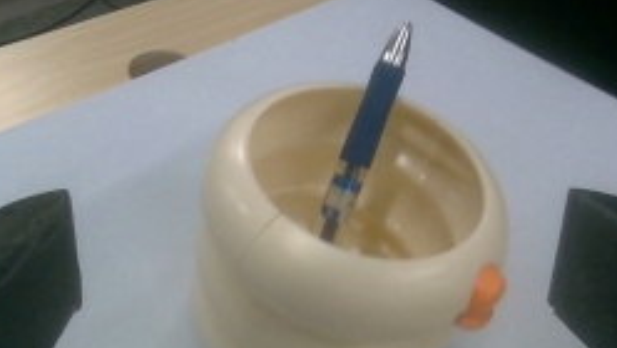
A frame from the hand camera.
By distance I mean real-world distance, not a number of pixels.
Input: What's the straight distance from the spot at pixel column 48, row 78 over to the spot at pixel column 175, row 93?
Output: Best guess: 9.3 centimeters.
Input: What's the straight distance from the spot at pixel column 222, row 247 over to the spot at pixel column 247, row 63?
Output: Best guess: 23.2 centimeters.
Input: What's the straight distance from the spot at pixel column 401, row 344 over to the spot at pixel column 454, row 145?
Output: Best guess: 7.4 centimeters.
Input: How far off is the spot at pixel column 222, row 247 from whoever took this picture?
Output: The camera is 15.9 centimeters from the spot at pixel column 222, row 247.
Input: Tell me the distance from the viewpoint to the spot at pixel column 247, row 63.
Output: It's roughly 36.9 centimeters from the lens.
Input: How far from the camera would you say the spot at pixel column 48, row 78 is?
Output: Around 34.6 centimeters.
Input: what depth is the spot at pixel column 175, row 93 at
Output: 33.0 centimeters from the camera.
